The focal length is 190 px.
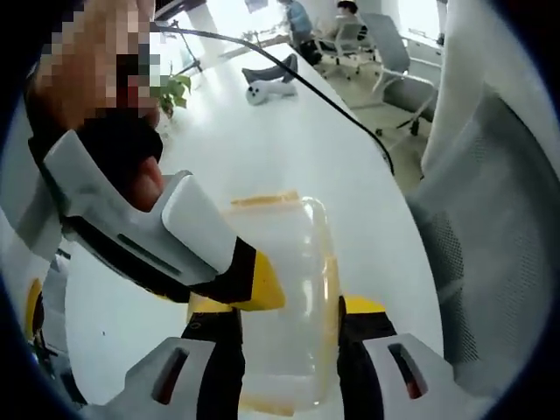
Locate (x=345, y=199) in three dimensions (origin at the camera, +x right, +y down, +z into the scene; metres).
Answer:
(0.076, -0.013, 0.224)

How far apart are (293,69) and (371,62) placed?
3136mm

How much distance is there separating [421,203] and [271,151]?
244mm

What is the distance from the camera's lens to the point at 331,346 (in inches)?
5.62

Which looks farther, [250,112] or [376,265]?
[250,112]

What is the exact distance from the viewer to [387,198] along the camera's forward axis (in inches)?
8.31

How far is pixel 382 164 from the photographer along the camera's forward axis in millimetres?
238

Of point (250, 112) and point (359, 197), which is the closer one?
point (359, 197)

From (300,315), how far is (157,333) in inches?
8.55

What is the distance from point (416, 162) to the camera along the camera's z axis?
3.309 feet

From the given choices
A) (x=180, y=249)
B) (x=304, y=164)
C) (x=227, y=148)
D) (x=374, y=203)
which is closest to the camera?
(x=180, y=249)

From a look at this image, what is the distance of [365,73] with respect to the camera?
6.417ft

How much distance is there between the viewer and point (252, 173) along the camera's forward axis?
0.941ft

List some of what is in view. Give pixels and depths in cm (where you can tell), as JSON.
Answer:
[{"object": "grey mesh office chair", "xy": [490, 244]}, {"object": "clear plastic container", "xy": [287, 286]}, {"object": "black cable", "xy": [332, 105]}, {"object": "yellow latch", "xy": [258, 201], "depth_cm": 25.0}]

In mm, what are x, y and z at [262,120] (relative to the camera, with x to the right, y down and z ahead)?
(-50, -196, 371)

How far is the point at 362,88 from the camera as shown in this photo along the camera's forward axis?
5.540 feet

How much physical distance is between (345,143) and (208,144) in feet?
0.945

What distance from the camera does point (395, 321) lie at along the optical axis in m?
0.138
